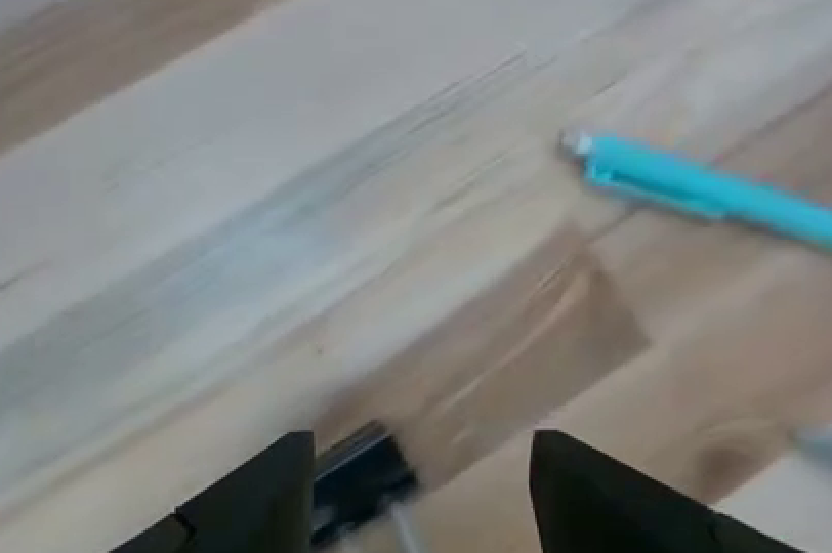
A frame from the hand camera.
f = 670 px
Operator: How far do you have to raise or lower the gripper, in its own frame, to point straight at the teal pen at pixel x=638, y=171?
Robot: 40 millimetres up
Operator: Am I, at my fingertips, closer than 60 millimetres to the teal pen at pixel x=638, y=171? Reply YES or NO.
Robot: NO
